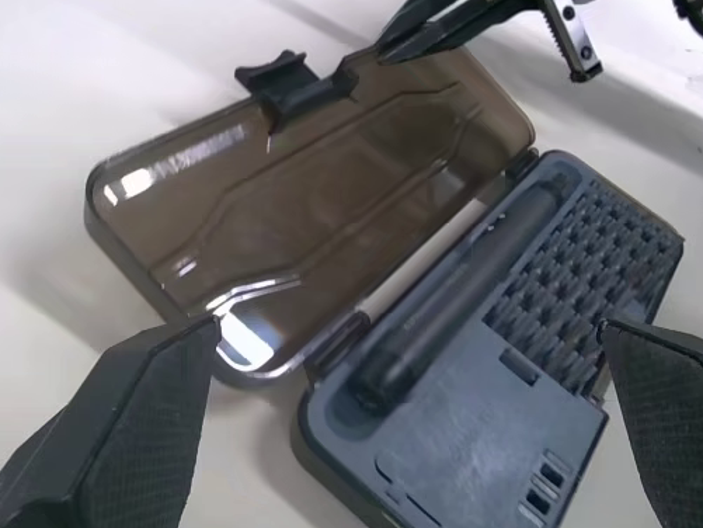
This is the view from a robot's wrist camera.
1. How far into the scene is the driver handle at 430,319, counting from the camera, in inches? No need to be exact.
8
2. How far into the scene is the surface at 295,302, counting from the camera, in inches? No need to be exact.
7
3. How far into the scene is the surface at 96,288, counting from the camera, in inches? No need to be exact.
7
4. How far into the scene is the surface at 289,200, counting from the camera, in inches? No need to be exact.
9
5. How far into the scene is the surface at 402,246, counting from the camera, in inches? No need to be exact.
9
